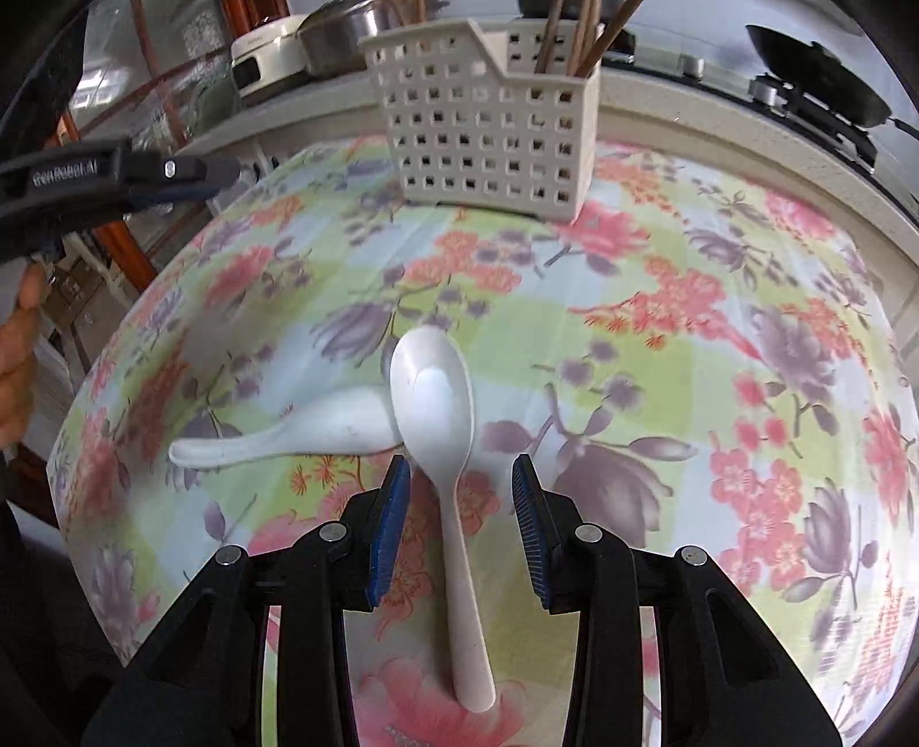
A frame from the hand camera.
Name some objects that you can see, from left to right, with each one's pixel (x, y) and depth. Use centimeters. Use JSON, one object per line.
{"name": "white spoon", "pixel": [359, 420], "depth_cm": 14.5}
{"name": "white spoon", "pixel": [431, 384], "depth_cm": 15.4}
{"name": "white plastic basket", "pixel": [465, 111], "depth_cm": 17.9}

